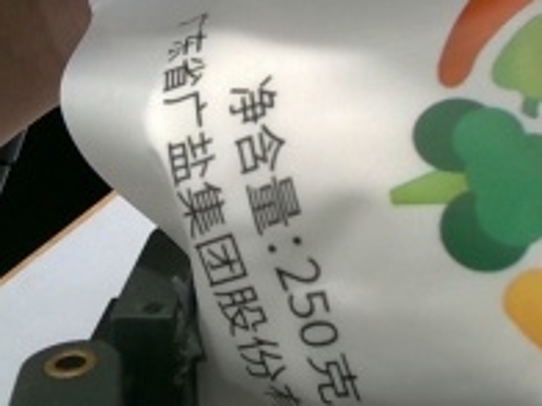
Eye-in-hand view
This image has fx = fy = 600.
**In this picture, how far from the camera is the printed bag at pixel (515, 145) in cm?**
approximately 6.2 centimetres

**Point (316, 40) from the printed bag at pixel (515, 145), distance in cm?**
approximately 2.5 centimetres

**Where along the depth axis is point (316, 40), counting from the camera in cm?**
approximately 6.9 centimetres

**how far away is point (330, 335) from point (128, 319)
(Unit: cm)**
approximately 2.7 centimetres

